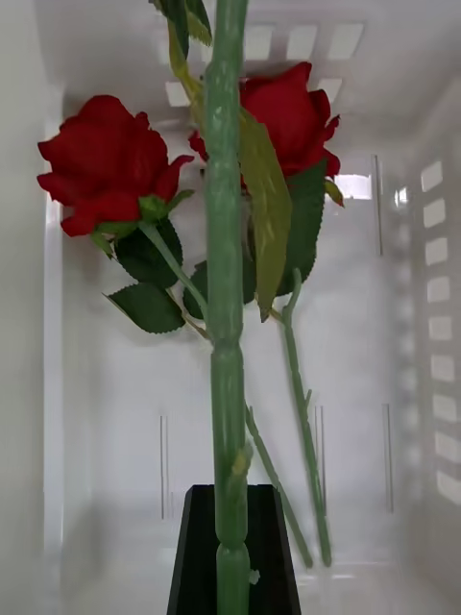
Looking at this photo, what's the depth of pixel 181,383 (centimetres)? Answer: 26.3
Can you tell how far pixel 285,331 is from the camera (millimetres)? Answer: 264
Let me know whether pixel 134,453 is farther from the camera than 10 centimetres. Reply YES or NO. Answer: YES
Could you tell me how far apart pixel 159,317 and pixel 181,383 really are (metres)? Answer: 0.051
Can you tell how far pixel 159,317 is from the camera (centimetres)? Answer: 24.5
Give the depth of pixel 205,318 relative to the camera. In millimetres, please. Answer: 256
